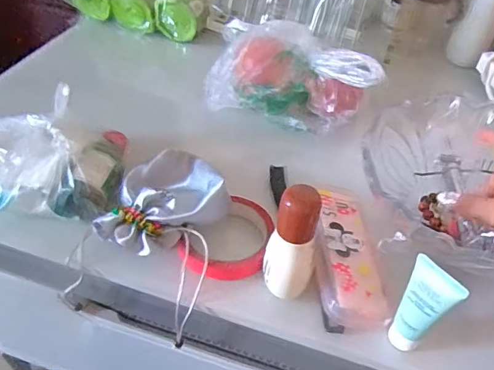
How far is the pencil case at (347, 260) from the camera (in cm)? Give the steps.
Edge pixels: (333, 190), (358, 329)
Actual size ≈ 14.0 cm
Size in the image = √((358 - 333)² + (329 - 190)²) = 141 px
Focal length ≈ 460 px
Depth = focal length · actual size / size in the image = 460 · 14.0 / 141 = 45.7 cm
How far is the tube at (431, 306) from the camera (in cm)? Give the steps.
Edge pixels: (447, 272), (389, 342)
Actual size ≈ 7.4 cm
Size in the image = √((447 - 389)² + (342 - 272)²) = 91 px
Depth = focal length · actual size / size in the image = 460 · 7.4 / 91 = 37.4 cm
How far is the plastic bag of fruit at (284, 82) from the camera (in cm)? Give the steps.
Edge pixels: (227, 44), (384, 81)
Actual size ≈ 20.6 cm
Size in the image = √((384 - 227)² + (81 - 44)²) = 161 px
Depth = focal length · actual size / size in the image = 460 · 20.6 / 161 = 58.9 cm
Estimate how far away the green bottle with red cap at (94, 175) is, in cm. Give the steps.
Edge pixels: (108, 131), (79, 219)
Actual size ≈ 9.4 cm
Size in the image = √((108 - 79)² + (219 - 131)²) = 93 px
Depth = focal length · actual size / size in the image = 460 · 9.4 / 93 = 46.5 cm
